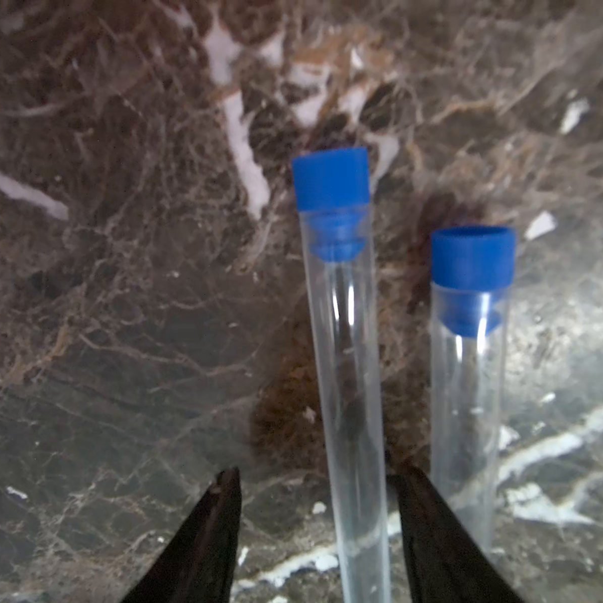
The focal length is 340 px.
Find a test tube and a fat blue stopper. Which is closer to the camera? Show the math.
Test tube: at (354, 425), depth ~ 8.9 cm
Fat blue stopper: at (471, 252), depth ~ 6.3 cm
Depths: 6.3 < 8.9
Closer to the camera: fat blue stopper
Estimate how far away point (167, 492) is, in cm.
11.3
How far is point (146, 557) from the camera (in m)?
0.12
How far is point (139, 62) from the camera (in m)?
0.08
